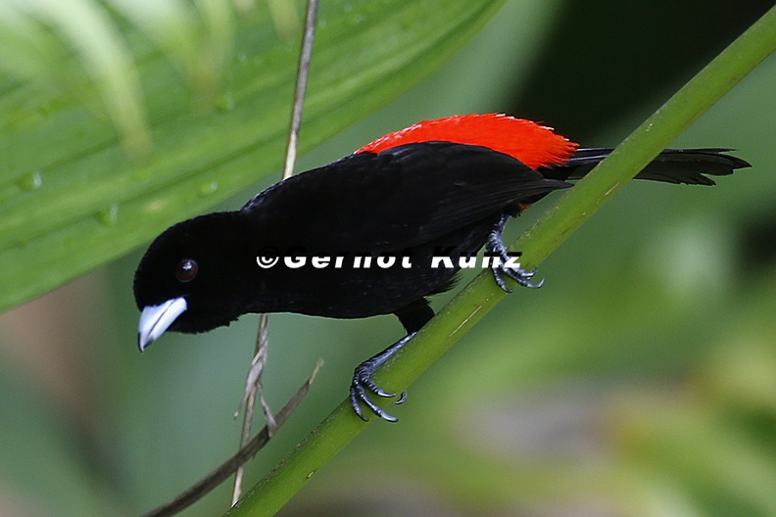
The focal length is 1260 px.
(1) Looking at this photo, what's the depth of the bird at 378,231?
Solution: Approx. 0.317 meters
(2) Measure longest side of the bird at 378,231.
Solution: Approx. 0.152 meters
